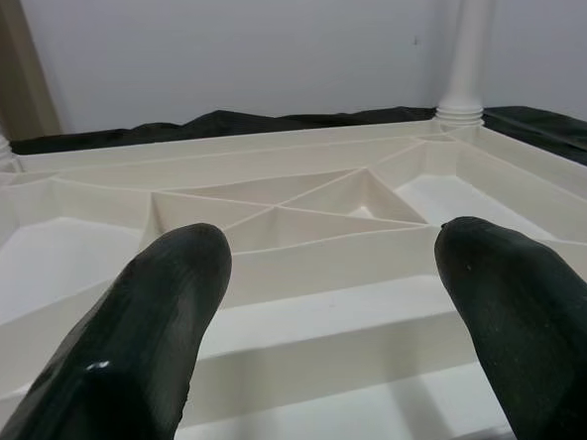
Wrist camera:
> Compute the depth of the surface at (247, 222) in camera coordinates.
24.0 centimeters
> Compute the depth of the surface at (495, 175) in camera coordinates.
31.8 centimeters
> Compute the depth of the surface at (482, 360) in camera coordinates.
8.6 centimeters
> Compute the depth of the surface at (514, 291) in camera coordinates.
7.0 centimeters
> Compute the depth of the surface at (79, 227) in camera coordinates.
27.9 centimeters
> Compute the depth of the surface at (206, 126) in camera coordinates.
47.6 centimeters
